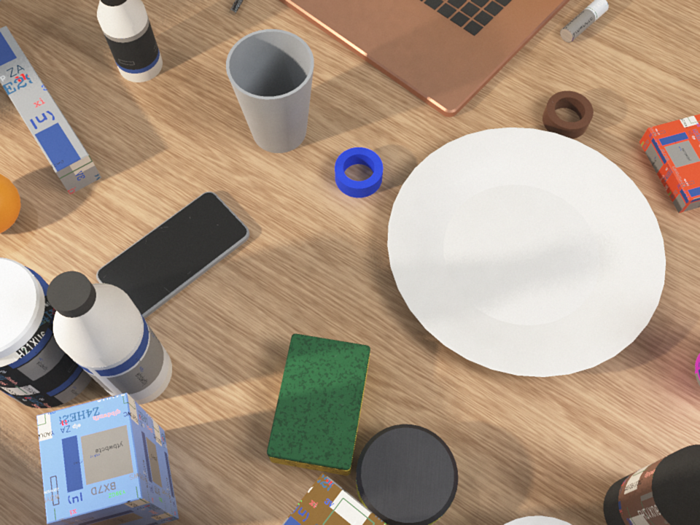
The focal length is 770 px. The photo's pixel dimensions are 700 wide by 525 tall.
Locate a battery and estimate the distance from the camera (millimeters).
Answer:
(583, 20), 859 millimeters

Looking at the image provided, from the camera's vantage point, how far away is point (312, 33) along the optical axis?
34.33 inches

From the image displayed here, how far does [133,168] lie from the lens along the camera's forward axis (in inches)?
31.36

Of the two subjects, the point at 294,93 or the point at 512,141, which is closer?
the point at 294,93

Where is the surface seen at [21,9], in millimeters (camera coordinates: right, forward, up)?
(-380, 886, 293)

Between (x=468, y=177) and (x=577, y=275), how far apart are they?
0.15 metres

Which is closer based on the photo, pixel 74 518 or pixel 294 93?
pixel 74 518

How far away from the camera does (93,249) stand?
75.7 cm

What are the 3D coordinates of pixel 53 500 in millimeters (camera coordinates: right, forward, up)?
(-206, 533, -166)

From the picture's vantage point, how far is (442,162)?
30.60 inches

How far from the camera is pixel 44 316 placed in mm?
589

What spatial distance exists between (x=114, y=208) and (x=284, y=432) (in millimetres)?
299

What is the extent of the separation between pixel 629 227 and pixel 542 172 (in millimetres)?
103

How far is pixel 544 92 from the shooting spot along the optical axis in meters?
0.84

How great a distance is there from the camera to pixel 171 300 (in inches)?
28.92

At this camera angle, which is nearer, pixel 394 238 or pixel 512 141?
pixel 394 238

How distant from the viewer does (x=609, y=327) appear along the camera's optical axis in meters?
0.71

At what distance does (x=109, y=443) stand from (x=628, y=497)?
39.7cm
